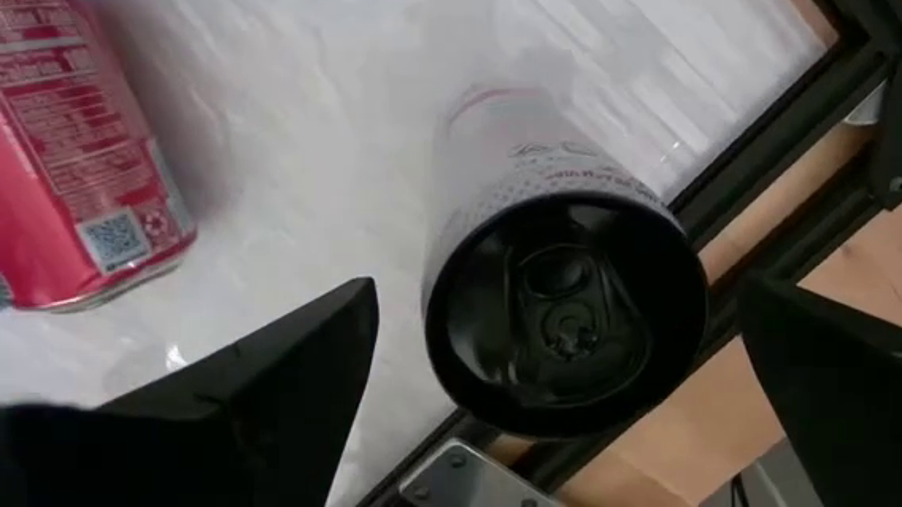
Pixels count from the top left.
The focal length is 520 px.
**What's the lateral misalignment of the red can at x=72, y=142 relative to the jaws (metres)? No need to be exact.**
left by 0.16 m

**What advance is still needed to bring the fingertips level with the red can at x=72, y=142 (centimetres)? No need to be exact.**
roughly 8 cm

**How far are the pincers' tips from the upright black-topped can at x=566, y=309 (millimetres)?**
roughly 12 mm

